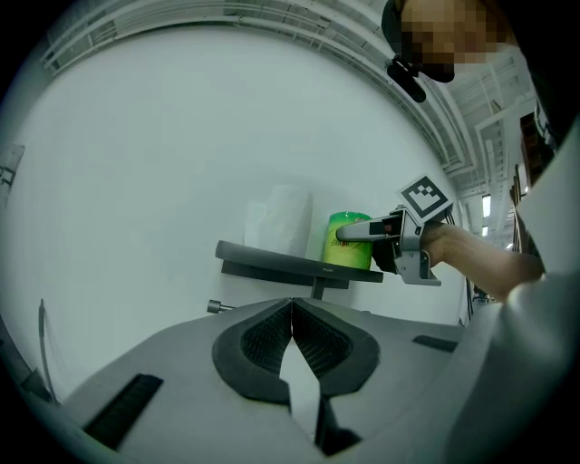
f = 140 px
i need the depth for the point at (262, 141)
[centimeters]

That's 27.9 centimeters.

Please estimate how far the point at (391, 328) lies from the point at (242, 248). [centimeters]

It comes to 14.4 centimeters.

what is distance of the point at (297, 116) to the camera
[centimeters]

About 32.7 centimeters.

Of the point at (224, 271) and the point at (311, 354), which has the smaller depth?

The point at (311, 354), by the look of it.

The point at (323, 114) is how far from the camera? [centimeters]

It's 36.8 centimeters away.

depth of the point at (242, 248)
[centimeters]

Roughly 14.7 centimeters.

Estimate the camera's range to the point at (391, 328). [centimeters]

4.8 centimeters.

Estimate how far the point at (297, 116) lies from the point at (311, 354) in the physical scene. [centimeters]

I get 49.0 centimeters.

